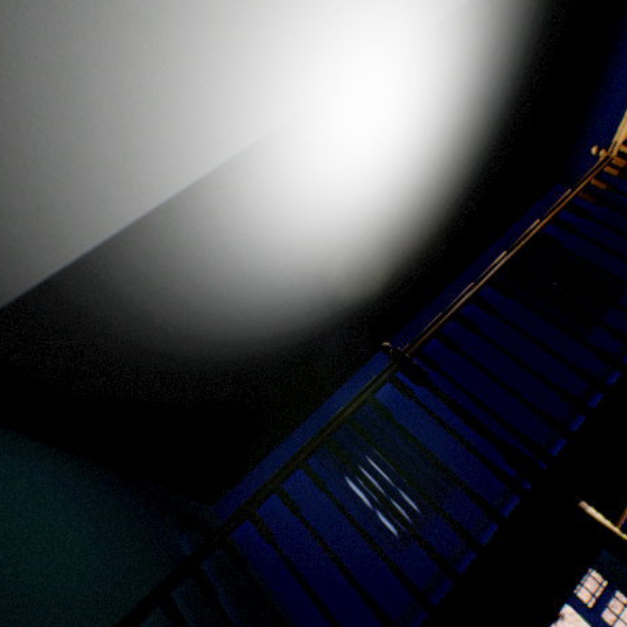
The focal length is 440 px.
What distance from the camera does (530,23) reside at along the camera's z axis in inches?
204

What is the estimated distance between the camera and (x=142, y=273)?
3741 millimetres

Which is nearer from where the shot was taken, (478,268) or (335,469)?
(335,469)

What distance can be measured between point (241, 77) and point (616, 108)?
306 inches

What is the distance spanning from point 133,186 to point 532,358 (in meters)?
6.98

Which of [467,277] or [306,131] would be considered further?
[467,277]

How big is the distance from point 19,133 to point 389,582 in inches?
264

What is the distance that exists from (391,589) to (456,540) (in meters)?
1.18

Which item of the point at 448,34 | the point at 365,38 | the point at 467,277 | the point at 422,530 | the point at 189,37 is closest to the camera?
the point at 189,37

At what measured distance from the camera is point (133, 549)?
3.99 meters

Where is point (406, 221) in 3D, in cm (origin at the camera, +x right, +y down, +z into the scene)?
(133, -129, 605)

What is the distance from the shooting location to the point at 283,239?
4.60 meters

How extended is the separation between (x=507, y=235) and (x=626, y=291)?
8.30 ft

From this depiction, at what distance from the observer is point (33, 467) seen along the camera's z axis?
3.67 meters

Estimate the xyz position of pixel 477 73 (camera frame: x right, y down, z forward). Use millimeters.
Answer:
(1986, -2884, 5073)

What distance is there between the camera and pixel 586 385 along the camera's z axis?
23.3 ft

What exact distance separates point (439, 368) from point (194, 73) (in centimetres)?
254

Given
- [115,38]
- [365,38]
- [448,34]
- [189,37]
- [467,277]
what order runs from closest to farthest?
[115,38], [189,37], [365,38], [448,34], [467,277]

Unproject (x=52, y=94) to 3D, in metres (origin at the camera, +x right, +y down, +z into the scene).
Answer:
(-1.45, -1.23, 2.63)

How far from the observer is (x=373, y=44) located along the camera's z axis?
151 inches

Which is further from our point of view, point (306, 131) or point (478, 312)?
point (478, 312)

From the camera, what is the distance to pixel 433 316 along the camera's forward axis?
8.39m

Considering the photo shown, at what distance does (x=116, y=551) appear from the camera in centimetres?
374
